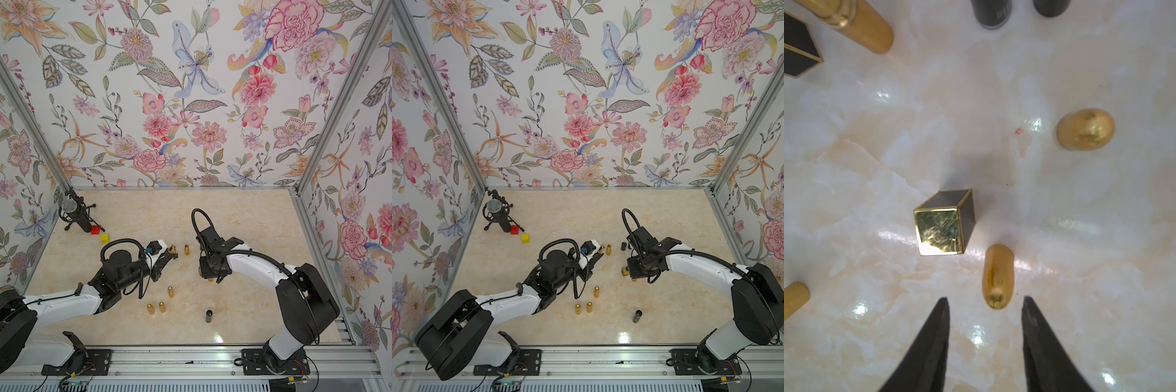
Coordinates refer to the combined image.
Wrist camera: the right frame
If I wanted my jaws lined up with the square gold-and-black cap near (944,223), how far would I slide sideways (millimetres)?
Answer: 20 millimetres to the left
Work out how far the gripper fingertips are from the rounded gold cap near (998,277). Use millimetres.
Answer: 21 millimetres
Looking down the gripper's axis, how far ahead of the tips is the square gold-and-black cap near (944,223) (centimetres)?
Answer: 2.3 centimetres
